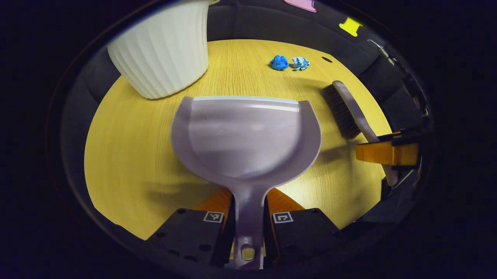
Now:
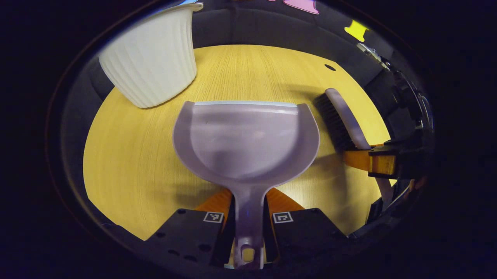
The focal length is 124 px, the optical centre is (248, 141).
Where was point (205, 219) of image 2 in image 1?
on the gripper
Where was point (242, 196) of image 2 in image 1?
moved
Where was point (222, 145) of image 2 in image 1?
moved
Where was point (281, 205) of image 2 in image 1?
on the gripper
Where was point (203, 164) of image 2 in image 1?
moved
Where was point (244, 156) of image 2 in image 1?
moved
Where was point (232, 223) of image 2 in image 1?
on the gripper
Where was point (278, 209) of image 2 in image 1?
on the gripper
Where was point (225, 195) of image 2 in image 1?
on the gripper
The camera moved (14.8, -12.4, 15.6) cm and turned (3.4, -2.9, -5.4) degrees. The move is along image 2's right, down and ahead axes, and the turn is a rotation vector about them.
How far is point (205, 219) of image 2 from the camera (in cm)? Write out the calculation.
Same point in image 1: it moves with the camera, so can't triangulate
Depth by eye ≈ 6.4 cm
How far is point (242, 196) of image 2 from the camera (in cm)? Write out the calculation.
Same point in image 1: it moved, so can't triangulate
Depth by eye ≈ 10.6 cm
